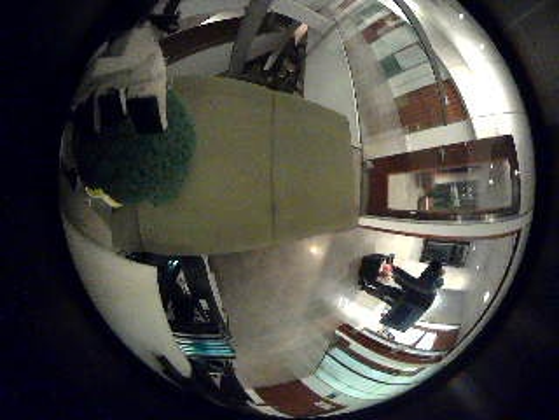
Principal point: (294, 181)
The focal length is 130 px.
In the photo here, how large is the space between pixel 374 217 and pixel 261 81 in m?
5.627

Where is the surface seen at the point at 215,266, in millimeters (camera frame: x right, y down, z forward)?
(-591, 643, 737)

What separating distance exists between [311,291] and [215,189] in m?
1.448

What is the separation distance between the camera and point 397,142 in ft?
4.921

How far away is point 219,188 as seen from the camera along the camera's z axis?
434 mm

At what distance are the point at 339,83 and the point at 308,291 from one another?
345.6 cm

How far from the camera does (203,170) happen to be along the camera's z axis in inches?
16.03

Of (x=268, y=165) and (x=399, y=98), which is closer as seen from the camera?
(x=268, y=165)

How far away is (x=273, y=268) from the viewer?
0.957m

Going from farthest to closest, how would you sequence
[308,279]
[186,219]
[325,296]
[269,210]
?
[325,296], [308,279], [269,210], [186,219]

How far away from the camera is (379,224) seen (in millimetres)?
1433

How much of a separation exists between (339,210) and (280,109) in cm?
65.0

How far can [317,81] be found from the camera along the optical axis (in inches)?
113.23

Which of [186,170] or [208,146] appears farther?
[208,146]

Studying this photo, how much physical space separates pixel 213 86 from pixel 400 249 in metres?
3.656

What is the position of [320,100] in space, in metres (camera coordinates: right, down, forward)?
(0.566, -1.826, 2.719)

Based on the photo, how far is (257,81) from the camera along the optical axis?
4139 millimetres

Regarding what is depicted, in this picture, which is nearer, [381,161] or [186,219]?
[186,219]

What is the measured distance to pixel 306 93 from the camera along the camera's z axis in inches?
126.87

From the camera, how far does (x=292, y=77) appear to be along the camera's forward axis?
4538 mm

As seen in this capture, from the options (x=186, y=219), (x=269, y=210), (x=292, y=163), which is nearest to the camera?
(x=186, y=219)

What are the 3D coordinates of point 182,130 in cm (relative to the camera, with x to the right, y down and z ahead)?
(-42.4, -18.2, 36.4)

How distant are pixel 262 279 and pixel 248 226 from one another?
0.777 m
